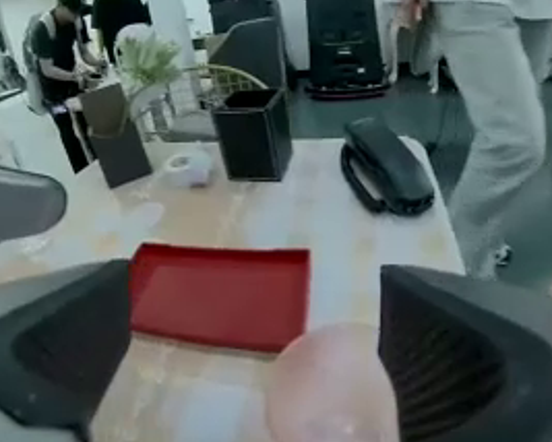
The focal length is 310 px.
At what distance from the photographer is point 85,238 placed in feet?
1.332

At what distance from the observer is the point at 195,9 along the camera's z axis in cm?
316.8

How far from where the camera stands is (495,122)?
580 mm

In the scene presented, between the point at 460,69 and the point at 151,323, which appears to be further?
the point at 460,69

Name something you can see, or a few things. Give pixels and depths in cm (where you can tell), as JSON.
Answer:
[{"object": "translucent pink cup", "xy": [333, 401]}, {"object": "empty red tray", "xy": [220, 298], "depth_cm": 31.1}]

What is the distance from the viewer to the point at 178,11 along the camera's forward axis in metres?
1.990

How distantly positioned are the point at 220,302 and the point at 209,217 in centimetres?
13.8

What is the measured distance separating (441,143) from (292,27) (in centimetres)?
174.3

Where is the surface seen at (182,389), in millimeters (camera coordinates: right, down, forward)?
(-70, 138, 249)

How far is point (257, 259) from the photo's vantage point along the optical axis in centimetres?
33.6

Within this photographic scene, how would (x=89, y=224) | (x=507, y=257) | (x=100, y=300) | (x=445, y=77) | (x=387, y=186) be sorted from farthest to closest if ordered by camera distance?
1. (x=445, y=77)
2. (x=507, y=257)
3. (x=89, y=224)
4. (x=387, y=186)
5. (x=100, y=300)

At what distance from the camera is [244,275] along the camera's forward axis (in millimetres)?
328

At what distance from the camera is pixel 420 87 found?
2343mm

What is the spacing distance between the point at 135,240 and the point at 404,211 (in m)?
0.328

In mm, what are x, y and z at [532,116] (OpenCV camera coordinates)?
(548, -176, 540)

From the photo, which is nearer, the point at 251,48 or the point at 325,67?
the point at 251,48

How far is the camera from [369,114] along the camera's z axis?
209.7 cm

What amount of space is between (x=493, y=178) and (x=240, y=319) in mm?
645
